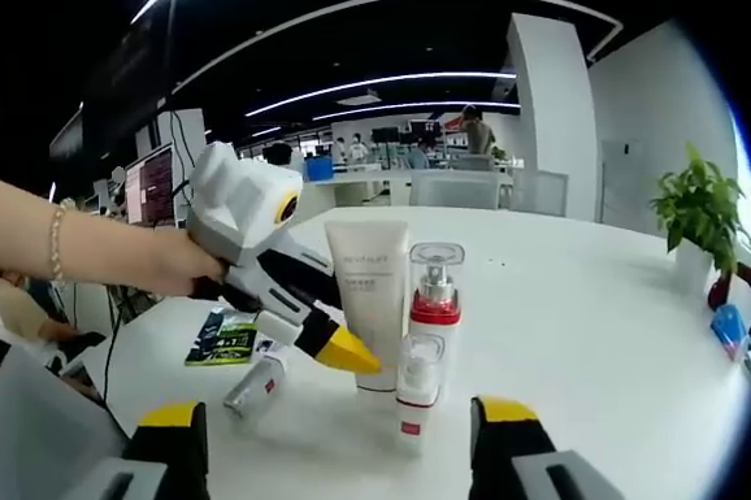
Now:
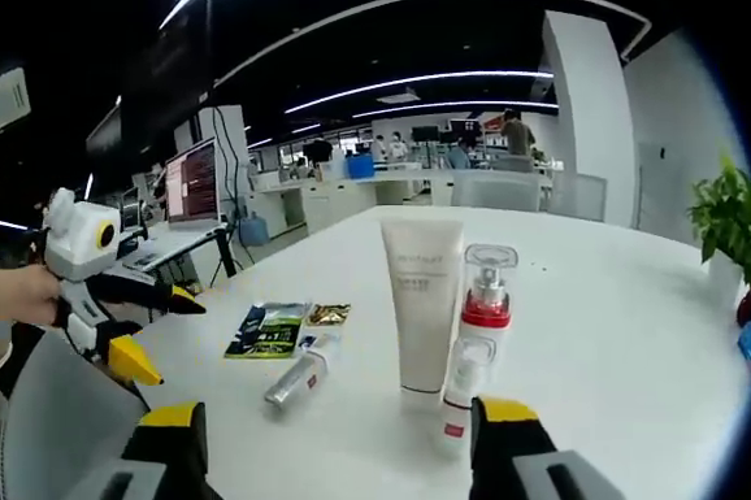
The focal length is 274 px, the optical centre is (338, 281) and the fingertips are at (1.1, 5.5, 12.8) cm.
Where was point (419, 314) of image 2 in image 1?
[367, 315]
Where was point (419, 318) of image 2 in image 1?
[367, 318]
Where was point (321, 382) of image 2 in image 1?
[279, 386]
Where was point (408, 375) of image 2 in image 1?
[363, 375]
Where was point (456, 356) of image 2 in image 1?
[405, 354]
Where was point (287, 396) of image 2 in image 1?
[246, 401]
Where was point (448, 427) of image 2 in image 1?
[404, 425]
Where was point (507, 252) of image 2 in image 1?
[453, 249]
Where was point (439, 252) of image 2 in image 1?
[384, 252]
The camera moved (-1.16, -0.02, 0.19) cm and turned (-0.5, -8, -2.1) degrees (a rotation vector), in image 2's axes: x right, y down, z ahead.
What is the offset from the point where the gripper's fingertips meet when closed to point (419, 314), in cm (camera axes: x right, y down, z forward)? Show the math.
Same point in image 1: (367, 315)
Lens distortion: too large to triangulate
Depth by eye ≈ 20.3 cm
Right of the camera ≈ 6.2 cm
Down from the camera ≈ 2.6 cm
Offset = (right, down, depth) - fingertips = (6.2, 2.6, 20.3) - (1.1, 5.5, 12.8) = (5.1, -2.9, 7.5) cm
Between the fingers? no
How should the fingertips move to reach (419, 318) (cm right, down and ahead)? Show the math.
Same point in image 1: (367, 318)
Lens distortion: too large to triangulate
Depth by eye ≈ 20.4 cm
Right of the camera ≈ 6.3 cm
Down from the camera ≈ 2.9 cm
Offset = (right, down, depth) - fingertips = (6.3, 2.9, 20.4) - (1.1, 5.5, 12.8) = (5.2, -2.6, 7.6) cm
Between the fingers? no
